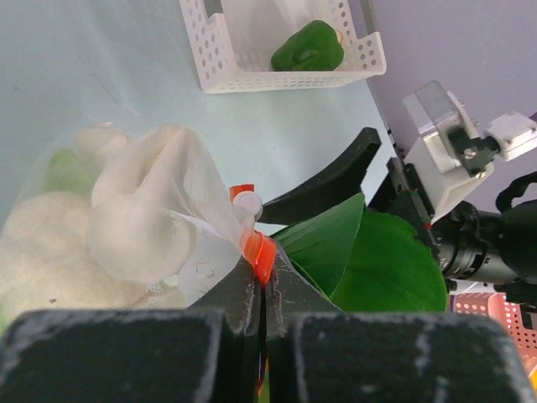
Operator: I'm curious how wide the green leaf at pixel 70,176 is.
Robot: 0.038 m
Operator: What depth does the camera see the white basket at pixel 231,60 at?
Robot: 0.362 m
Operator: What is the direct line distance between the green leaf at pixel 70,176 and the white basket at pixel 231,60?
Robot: 0.188 m
